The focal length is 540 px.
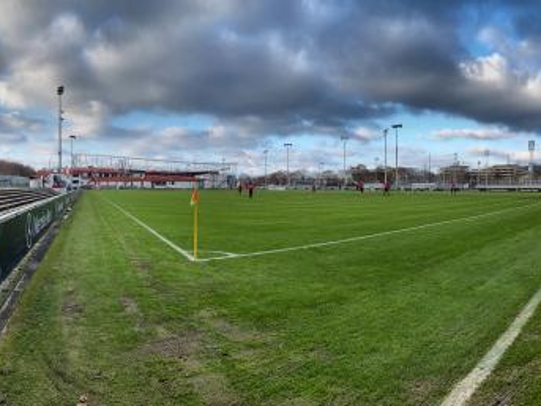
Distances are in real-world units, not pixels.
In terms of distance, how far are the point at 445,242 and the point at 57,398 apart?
12324 mm

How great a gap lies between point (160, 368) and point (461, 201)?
45.9 metres

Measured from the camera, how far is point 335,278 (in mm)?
9851

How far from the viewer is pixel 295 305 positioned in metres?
7.77

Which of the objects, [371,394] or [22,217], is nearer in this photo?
[371,394]

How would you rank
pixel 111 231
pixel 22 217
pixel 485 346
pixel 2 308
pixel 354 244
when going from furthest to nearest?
1. pixel 111 231
2. pixel 354 244
3. pixel 22 217
4. pixel 2 308
5. pixel 485 346

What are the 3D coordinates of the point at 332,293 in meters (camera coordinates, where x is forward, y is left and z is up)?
(8.57, -0.98, -1.43)

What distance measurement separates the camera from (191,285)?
9.49m

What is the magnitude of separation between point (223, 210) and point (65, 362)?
29107mm

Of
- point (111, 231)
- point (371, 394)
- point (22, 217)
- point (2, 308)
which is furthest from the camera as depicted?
point (111, 231)

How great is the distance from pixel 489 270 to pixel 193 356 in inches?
262

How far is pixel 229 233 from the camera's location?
19.2 meters

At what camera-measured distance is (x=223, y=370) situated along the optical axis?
5.22m

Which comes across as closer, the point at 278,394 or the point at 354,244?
the point at 278,394

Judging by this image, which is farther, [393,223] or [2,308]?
[393,223]

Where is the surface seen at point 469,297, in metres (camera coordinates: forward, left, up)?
(7.81, -2.89, -1.38)

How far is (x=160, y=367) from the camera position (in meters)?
5.35

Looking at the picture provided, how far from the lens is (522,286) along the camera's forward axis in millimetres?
8475

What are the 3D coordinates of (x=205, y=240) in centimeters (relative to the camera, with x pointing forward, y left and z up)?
(1653, 196, -116)

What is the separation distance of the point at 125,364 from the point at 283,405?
6.26 ft

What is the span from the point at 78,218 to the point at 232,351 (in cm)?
2423

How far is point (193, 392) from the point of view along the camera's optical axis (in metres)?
4.71

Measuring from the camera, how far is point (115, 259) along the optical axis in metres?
12.7
